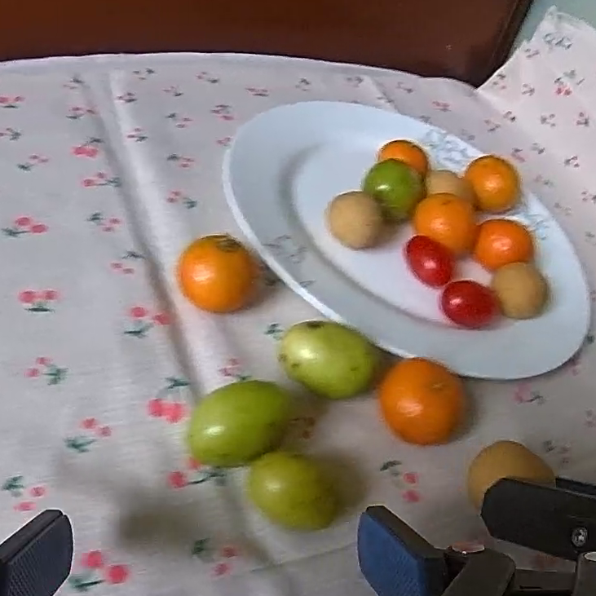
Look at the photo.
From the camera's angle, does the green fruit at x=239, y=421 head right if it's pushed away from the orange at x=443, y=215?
no
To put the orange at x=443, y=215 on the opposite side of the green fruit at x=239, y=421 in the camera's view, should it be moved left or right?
left
